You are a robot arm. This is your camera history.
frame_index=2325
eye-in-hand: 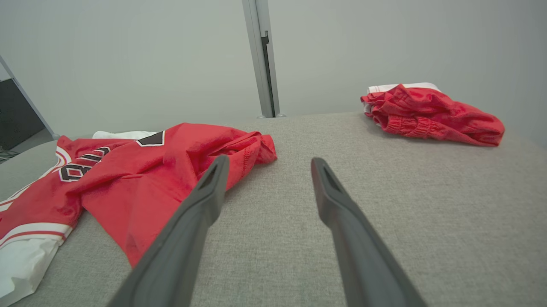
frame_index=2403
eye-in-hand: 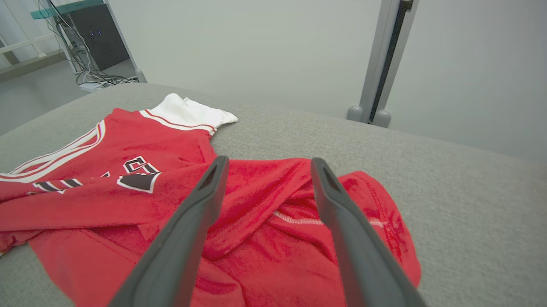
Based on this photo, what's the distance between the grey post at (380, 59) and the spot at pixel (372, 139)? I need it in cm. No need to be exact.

30

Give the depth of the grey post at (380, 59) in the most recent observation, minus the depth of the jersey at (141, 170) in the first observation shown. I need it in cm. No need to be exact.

20

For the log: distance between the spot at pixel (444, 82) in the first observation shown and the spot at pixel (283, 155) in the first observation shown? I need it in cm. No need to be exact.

60

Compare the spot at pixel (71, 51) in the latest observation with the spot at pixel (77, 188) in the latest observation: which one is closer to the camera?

spot at pixel (77, 188) in the latest observation

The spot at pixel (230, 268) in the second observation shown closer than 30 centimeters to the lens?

Yes.

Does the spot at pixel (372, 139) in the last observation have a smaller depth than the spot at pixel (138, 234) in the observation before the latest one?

No.

